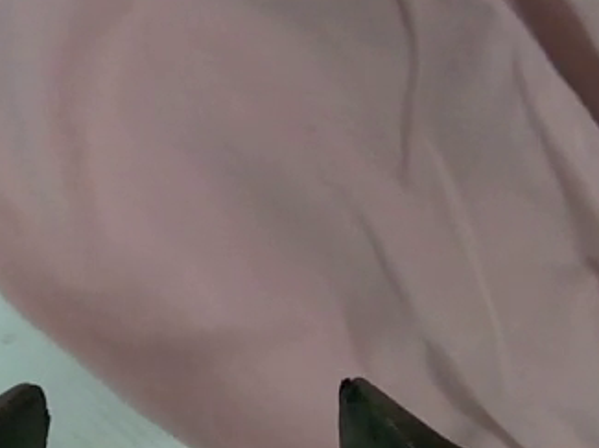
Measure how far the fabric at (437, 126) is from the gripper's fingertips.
roughly 159 mm
